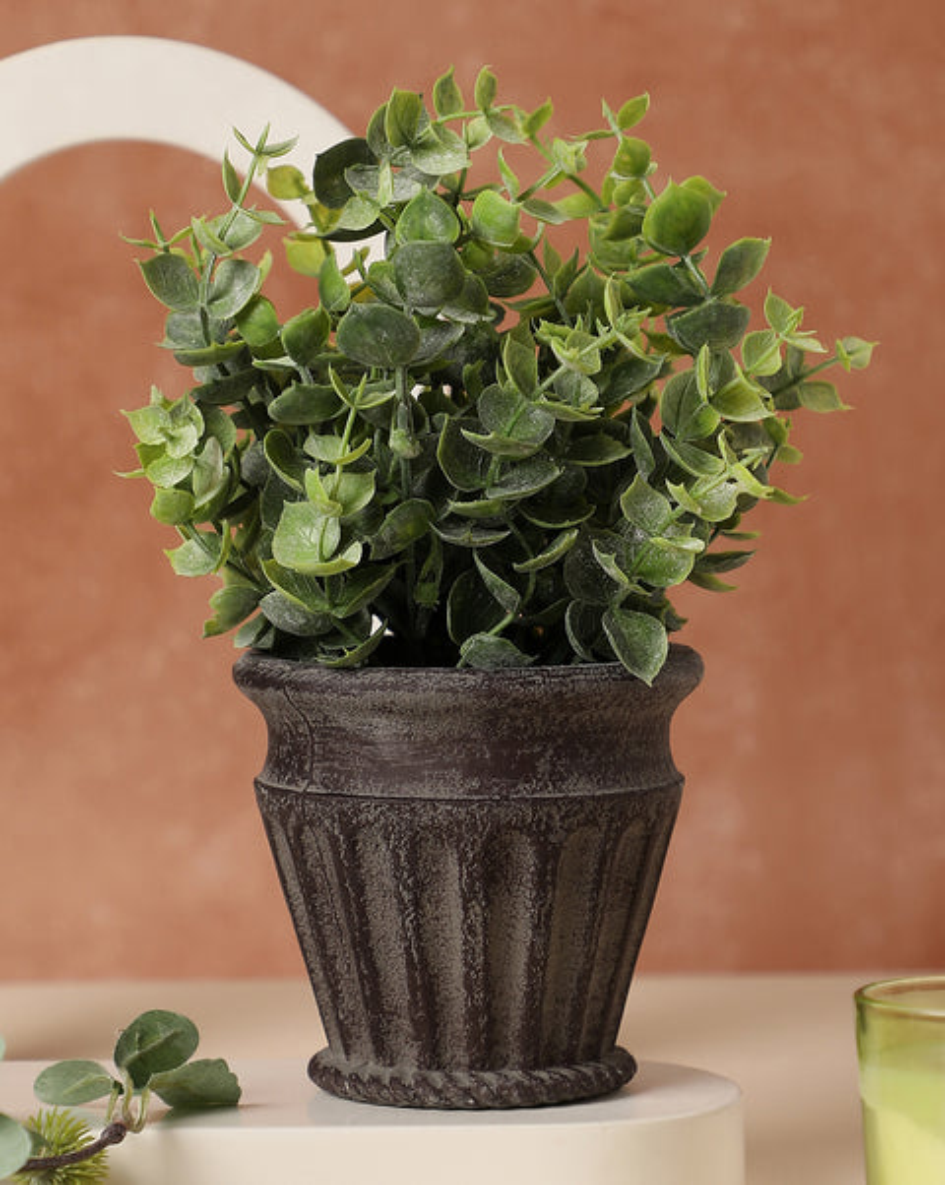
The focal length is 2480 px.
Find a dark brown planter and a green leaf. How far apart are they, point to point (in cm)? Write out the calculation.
Dark brown planter: pixel (467, 867), depth ≈ 51.6 cm
Green leaf: pixel (197, 1085), depth ≈ 53.7 cm
Offset across the image ≈ 7.7 cm
Depth offset = 53.7 - 51.6 = 2.1 cm
Distance = √(offset across the image² + depth offset²) = √(7.7² + 2.1²) = 8.0 cm
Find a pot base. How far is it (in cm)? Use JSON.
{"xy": [471, 1083], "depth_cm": 52.7}
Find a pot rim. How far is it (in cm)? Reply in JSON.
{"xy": [534, 674], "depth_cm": 51.1}
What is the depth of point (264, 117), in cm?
66.8
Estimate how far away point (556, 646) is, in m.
0.539
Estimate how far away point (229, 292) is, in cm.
52.7
